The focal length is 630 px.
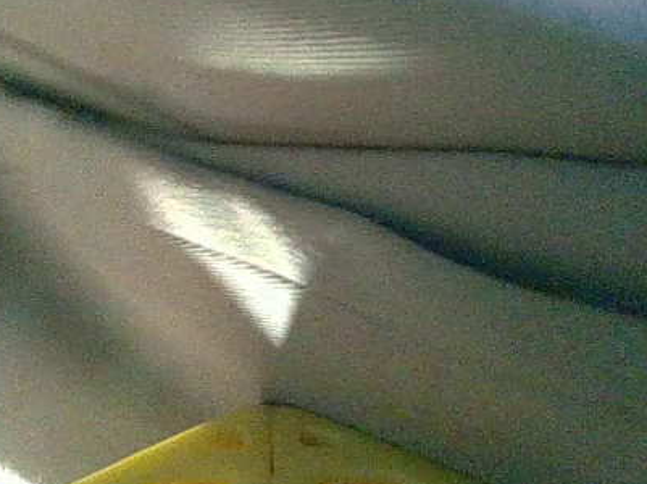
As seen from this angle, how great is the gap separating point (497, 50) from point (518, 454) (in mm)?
46

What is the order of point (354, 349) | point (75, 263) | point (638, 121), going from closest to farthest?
point (638, 121) → point (354, 349) → point (75, 263)

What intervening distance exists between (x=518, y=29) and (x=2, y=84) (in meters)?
0.09

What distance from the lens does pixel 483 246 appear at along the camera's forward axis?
0.07 metres

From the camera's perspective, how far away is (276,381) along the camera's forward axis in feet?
0.30

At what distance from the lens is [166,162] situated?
92 mm

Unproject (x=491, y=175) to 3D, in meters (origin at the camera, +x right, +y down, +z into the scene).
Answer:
(0.019, -0.008, 0.073)

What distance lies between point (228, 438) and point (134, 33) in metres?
0.06

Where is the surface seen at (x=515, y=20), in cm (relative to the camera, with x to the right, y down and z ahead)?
(2.0, -2.3, 6.6)

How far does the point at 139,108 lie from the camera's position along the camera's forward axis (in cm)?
9.4

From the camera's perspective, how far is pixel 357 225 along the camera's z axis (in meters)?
0.08

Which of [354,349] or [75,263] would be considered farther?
[75,263]

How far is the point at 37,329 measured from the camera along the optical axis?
11.9 cm

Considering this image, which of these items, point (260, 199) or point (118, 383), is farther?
point (118, 383)

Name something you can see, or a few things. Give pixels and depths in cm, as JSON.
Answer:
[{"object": "olive cloth", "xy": [70, 263], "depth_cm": 11.1}]

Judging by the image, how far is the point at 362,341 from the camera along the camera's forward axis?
3.28 inches

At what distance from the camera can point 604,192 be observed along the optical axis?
0.07 metres
